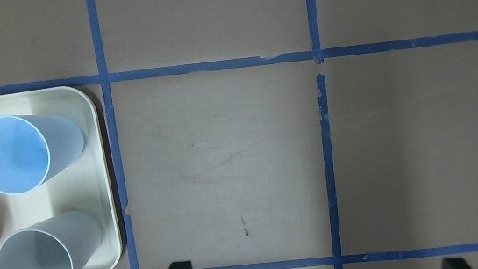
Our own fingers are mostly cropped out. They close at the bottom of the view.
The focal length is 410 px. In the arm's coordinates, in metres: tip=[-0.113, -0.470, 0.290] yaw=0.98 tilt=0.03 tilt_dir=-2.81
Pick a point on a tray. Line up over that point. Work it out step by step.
Tray: pixel (81, 186)
Where the gripper would land: (302, 147)
Gap right in the picture ≈ -0.257 m
Gap up in the picture ≈ -0.041 m
Picture right, in the arm's axes = (cos(yaw), sin(yaw)) = (cos(0.98), sin(0.98)) = (0.557, 0.830)
Picture up, in the arm's axes = (-sin(yaw), cos(yaw)) = (-0.830, 0.557)
Move = gap right × picture right + gap up × picture up = -0.257 × (0.557, 0.830) + (-0.041) × (-0.830, 0.557) = (-0.109, -0.236) m
Target = tip + move = (-0.113, -0.470) + (-0.109, -0.236) = (-0.222, -0.706) m
Distance to move = √((-0.109)² + (-0.236)²) = 0.260 m
Lined up before the move (within 0.02 m)? 0.260 ≥ 0.02, so no
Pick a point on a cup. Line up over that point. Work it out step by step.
Cup: pixel (32, 151)
Where the gripper would land: (302, 147)
Gap right in the picture ≈ -0.300 m
Gap up in the picture ≈ 0.004 m
Picture right, in the arm's axes = (cos(yaw), sin(yaw)) = (cos(0.98), sin(0.98)) = (0.557, 0.830)
Picture up, in the arm's axes = (-sin(yaw), cos(yaw)) = (-0.830, 0.557)
Move = gap right × picture right + gap up × picture up = -0.300 × (0.557, 0.830) + 0.004 × (-0.830, 0.557) = (-0.170, -0.247) m
Target = tip + move = (-0.113, -0.470) + (-0.170, -0.247) = (-0.283, -0.717) m
Distance to move = √((-0.170)² + (-0.247)²) = 0.300 m
Lined up before the move (within 0.02 m)? 0.300 ≥ 0.02, so no
